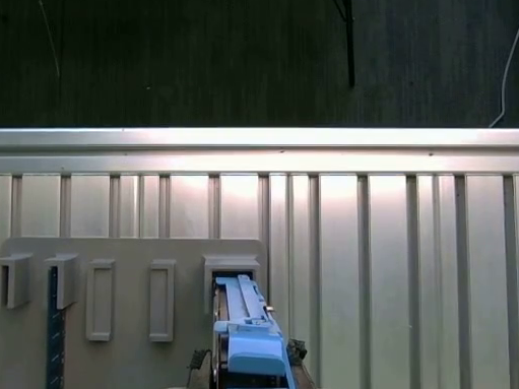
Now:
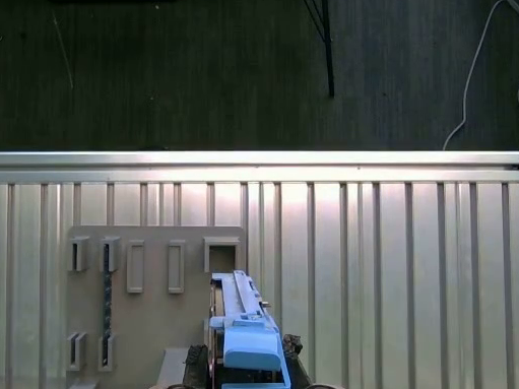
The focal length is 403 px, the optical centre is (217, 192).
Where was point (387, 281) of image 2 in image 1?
[478, 323]
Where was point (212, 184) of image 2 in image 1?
[217, 176]
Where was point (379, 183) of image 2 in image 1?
[463, 176]
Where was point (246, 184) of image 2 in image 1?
[267, 176]
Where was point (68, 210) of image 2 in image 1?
[3, 216]
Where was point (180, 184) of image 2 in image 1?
[169, 176]
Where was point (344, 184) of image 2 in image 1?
[412, 177]
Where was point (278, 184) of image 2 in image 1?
[315, 176]
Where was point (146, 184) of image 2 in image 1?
[119, 176]
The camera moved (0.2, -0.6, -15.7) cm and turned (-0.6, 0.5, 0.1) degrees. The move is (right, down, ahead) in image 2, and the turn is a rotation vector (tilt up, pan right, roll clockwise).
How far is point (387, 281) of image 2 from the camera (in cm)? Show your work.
Match in image 1: (478, 323)
Lens distortion: small
Without the rotation = (478, 323) rotated by (0.6, -0.5, -0.1) degrees = (472, 317)
Shift in x = 472 − 387 = 85 px
Pixels from centre = 472 − 217 = 255 px
Depth = (focal length × move right − pixels from centre × move ahead) ÷ shift = (403 × 0.2 − 255 × (-15.7)) ÷ 85 = (80.6 − (-4003.5)) ÷ 85 = 4084.1 ÷ 85 = 48.0 cm
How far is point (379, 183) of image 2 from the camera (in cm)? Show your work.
Match in image 1: (463, 176)
Lens distortion: small
Without the rotation = (463, 176) rotated by (0.6, -0.5, -0.1) degrees = (458, 171)
Shift in x = 458 − 379 = 79 px
Pixels from centre = 458 − 217 = 241 px
Depth = (focal length × move right − pixels from centre × move ahead) ÷ shift = (403 × 0.2 − 241 × (-15.7)) ÷ 79 = (80.6 − (-3783.7)) ÷ 79 = 3864.3 ÷ 79 = 48.9 cm
